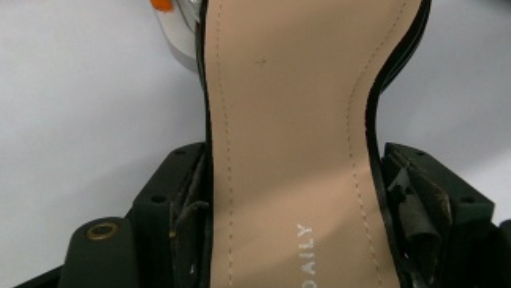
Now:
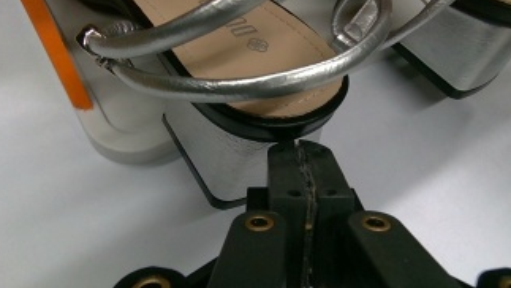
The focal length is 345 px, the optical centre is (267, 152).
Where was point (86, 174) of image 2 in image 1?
[166, 83]
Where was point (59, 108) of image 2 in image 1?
[141, 9]
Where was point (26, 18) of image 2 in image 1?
out of view
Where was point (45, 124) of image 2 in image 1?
[127, 26]
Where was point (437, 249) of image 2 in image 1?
out of view
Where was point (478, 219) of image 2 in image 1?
out of view
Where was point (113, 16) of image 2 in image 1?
out of view
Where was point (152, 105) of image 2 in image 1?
hidden
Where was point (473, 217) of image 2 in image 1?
out of view
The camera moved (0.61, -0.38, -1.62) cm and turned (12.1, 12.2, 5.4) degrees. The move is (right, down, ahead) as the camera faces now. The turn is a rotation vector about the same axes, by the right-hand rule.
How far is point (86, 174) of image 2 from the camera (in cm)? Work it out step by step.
In image 1: (166, 83)
Lens distortion: small
Without the rotation = (166, 83) rotated by (-12.1, -12.2, -5.4) degrees = (79, 168)
Parallax in x = 79 - 86 = -7 px, too small to triangulate
Estimated depth ~ 14.9 cm
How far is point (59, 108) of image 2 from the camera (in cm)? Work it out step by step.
In image 1: (141, 9)
Lens distortion: small
Without the rotation = (141, 9) rotated by (-12.1, -12.2, -5.4) degrees = (50, 94)
Parallax in y = 94 - 108 = -14 px
Pixels from centre = 94 - 152 = -58 px
Depth = (focal length * move down - pixels from centre * move ahead) / parallax = (345 * (-0.38) - (-58) * (-1.62)) / (-14) = (-131.1 - 93.96) / (-14) = -225.06 / (-14) = 16.1 cm
